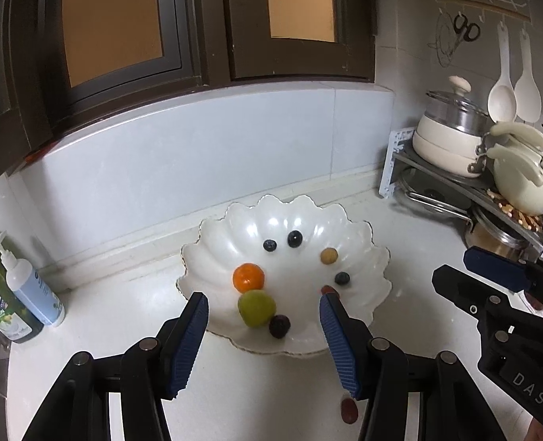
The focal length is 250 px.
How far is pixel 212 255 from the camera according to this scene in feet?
1.206

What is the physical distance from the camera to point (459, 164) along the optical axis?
0.347m

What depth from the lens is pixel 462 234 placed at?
43.2 centimetres

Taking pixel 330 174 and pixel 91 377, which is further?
pixel 330 174

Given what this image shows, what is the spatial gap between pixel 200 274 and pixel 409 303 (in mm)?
316

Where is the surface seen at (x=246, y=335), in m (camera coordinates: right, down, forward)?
(-0.029, 0.136, 0.267)

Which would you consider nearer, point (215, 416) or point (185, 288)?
point (215, 416)

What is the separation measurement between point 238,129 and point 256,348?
314mm

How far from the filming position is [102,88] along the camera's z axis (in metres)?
0.331

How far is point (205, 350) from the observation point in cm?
27.4

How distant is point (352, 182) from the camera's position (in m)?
0.534

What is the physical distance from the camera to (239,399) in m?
0.222

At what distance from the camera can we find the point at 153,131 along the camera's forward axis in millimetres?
308

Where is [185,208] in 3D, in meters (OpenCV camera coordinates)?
(-0.147, -0.022, 0.403)

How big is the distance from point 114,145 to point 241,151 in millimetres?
204

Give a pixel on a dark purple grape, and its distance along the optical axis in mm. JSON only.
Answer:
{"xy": [279, 325], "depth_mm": 271}

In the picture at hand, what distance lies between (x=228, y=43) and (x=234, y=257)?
0.373m

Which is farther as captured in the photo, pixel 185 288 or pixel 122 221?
pixel 122 221
